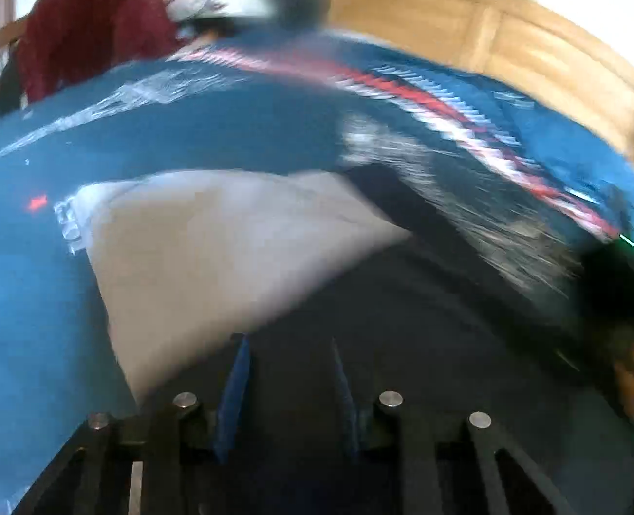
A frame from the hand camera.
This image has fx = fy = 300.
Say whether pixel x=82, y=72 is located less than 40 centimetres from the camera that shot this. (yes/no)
No.
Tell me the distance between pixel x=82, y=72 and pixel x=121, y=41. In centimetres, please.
~18.8 centimetres.
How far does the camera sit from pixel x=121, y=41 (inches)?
~28.4 inches.
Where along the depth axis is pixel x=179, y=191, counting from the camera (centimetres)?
~19.3 centimetres.
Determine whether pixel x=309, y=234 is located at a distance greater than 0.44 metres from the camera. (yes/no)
No.
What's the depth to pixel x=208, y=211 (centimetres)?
~18.5 centimetres.
